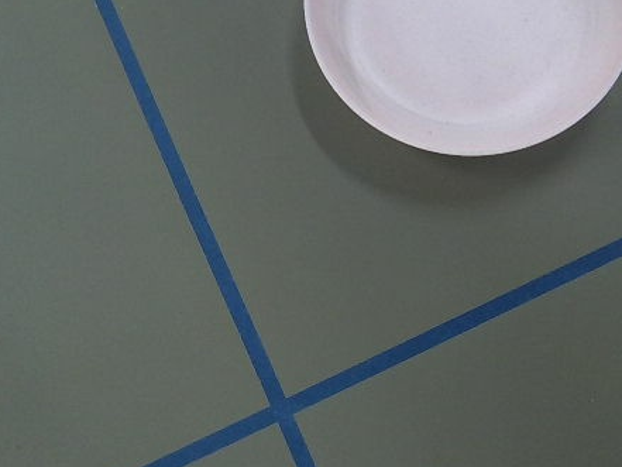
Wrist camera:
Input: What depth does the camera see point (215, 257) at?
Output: The depth is 41.0 cm.
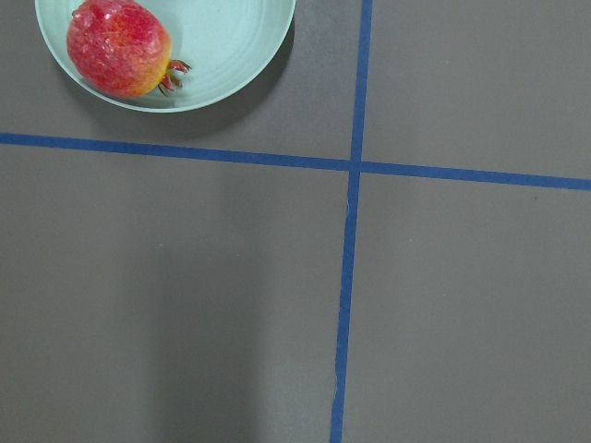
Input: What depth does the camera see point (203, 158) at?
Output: The depth is 38.9 cm.
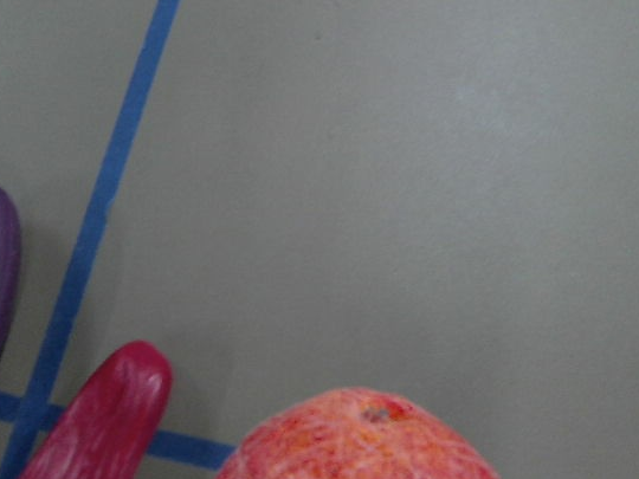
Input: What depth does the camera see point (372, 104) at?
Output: The depth is 24.4 cm.
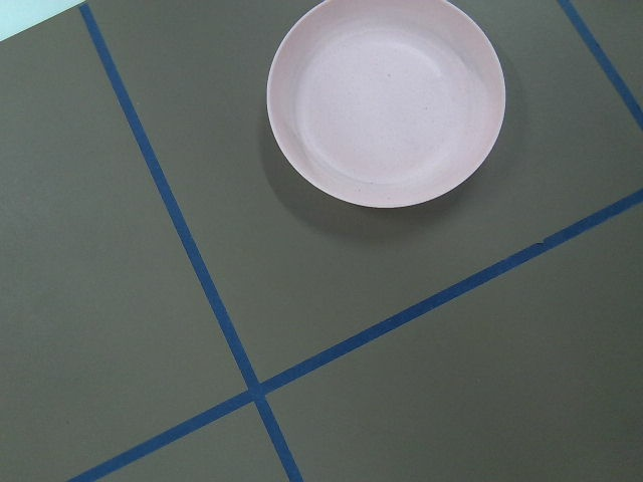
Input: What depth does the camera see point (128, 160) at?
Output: The depth is 42.4 cm.
